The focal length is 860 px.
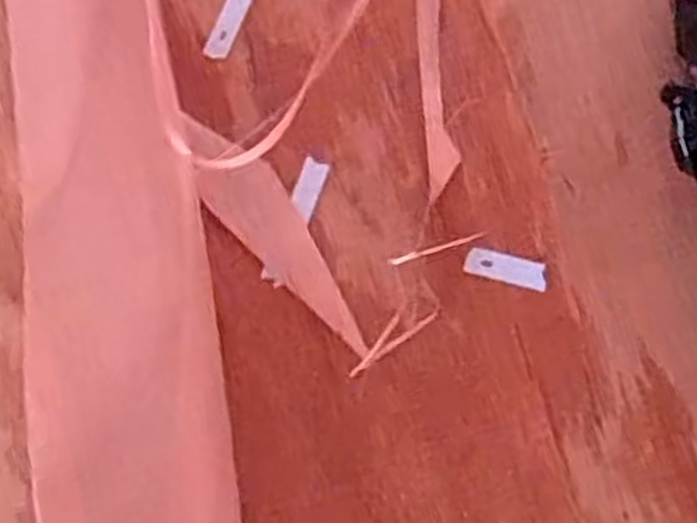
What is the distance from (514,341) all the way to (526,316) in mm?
14

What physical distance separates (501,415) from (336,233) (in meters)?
0.12

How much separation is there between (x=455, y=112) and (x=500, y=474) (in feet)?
0.61

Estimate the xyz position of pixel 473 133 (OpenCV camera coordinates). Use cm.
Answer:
(6.7, -6.9, 45.0)

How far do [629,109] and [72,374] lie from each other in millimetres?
313

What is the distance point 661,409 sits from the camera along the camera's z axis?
431 millimetres

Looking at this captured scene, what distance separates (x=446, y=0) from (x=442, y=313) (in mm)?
170

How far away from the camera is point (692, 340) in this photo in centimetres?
43.4

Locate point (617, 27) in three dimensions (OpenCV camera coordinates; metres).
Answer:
(0.148, -0.128, 0.452)

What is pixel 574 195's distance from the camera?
442 mm

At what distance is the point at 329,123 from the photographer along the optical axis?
463 mm

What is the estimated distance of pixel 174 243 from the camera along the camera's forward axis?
17.74 inches

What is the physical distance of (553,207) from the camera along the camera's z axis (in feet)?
1.45

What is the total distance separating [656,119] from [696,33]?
5.7 centimetres

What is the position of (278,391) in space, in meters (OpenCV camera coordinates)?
(-0.034, 0.063, 0.438)

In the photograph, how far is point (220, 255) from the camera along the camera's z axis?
0.45 m

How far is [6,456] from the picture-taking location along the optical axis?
45.0 cm

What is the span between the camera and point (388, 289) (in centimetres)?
44.5
